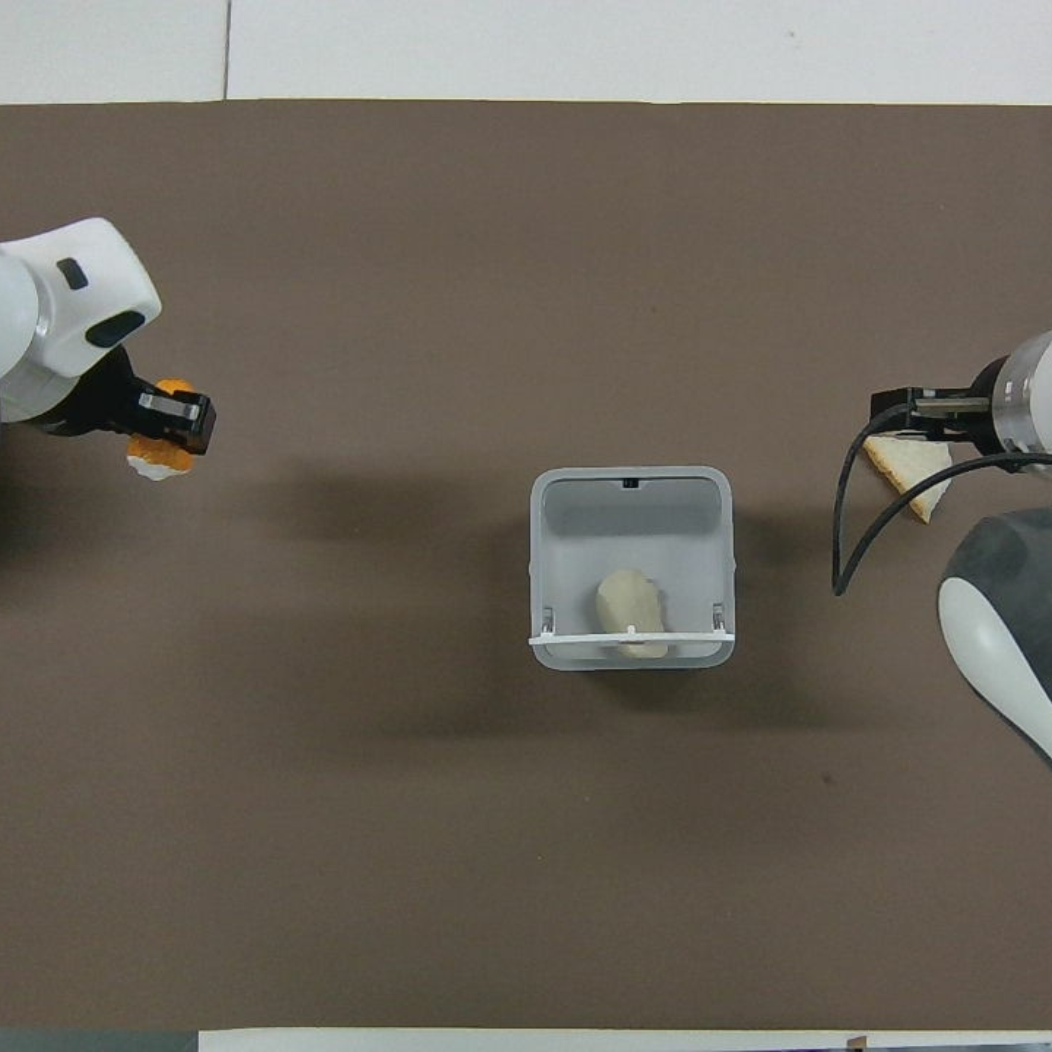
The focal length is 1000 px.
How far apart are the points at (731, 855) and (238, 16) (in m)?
0.864
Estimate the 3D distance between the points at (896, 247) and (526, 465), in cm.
37.8
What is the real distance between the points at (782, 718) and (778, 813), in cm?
7.8
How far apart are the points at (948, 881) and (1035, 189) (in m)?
0.602
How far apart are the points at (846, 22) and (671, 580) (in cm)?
53.6
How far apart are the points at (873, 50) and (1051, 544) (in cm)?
64.8
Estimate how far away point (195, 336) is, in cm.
87.8
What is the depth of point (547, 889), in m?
0.820
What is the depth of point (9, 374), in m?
0.517
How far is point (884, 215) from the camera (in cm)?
88.6
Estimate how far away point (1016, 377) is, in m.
0.539
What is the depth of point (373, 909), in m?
0.819
